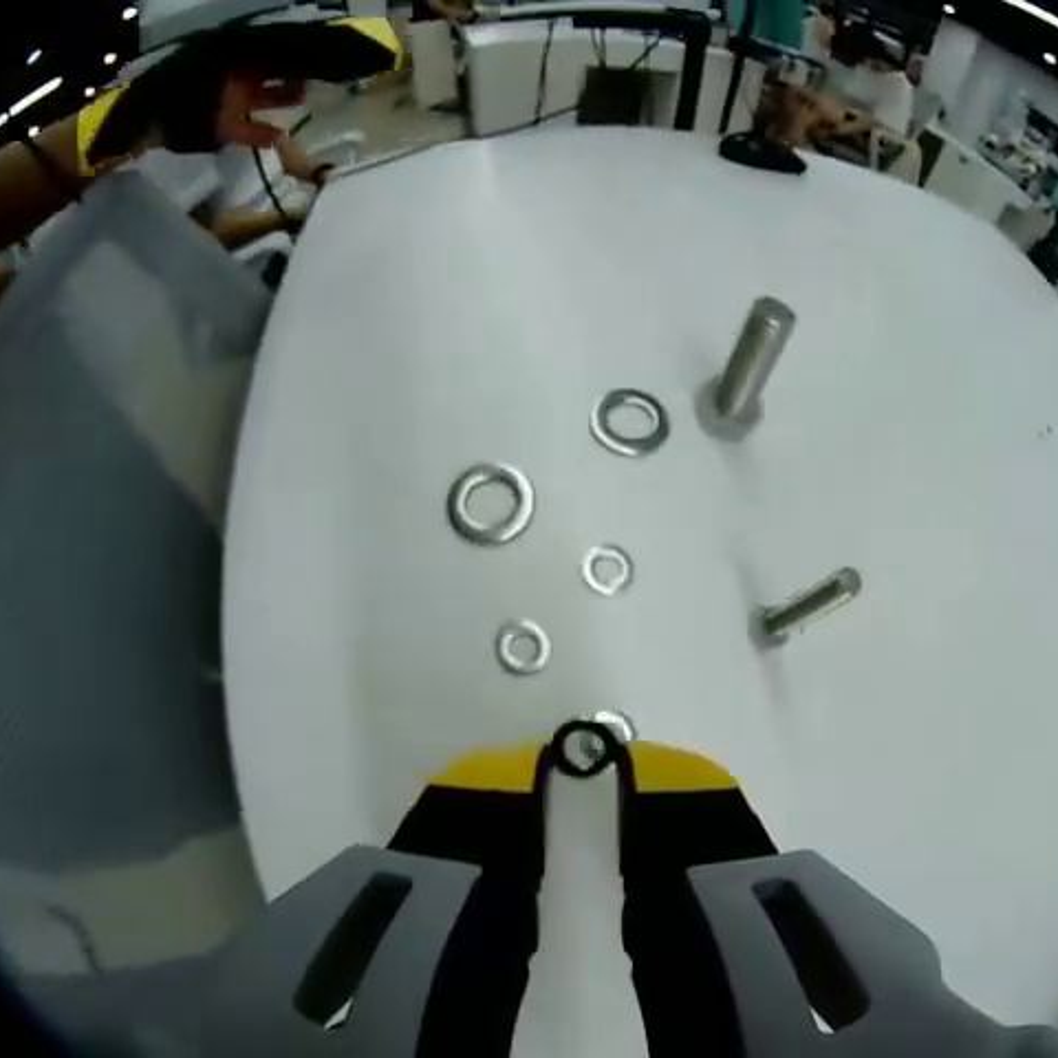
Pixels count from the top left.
| sensor-to-small washer near (624, 397) distance | 8.3 in |
| the small washer near (624, 397) aperture needed | 1.4 in |
